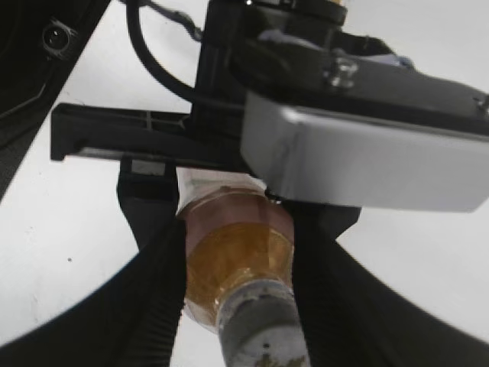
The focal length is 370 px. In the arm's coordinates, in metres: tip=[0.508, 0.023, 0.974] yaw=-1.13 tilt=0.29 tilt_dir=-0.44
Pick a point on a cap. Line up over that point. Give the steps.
Cap: pixel (263, 339)
Going straight down, the gripper lands at: (225, 216)
Offset right in the image ≈ 0.000 m
Offset up in the image ≈ -0.018 m
Image right, in the arm's axes = (cos(yaw), sin(yaw)) = (cos(-1.13), sin(-1.13)) = (0.427, -0.904)
Image up, in the arm's axes = (-sin(yaw), cos(yaw)) = (0.904, 0.427)
Move = offset right · image right + offset up · image up = 0.000 · (0.427, -0.904) + (-0.018) · (0.904, 0.427) = (-0.016, -0.008) m
New position = tip + move = (0.508, 0.023) + (-0.016, -0.008) = (0.492, 0.015) m
Distance to move = √((-0.016)² + (-0.008)²) = 0.018 m
Lined up before moving (within 0.02 m)? 0.018 < 0.02, so yes
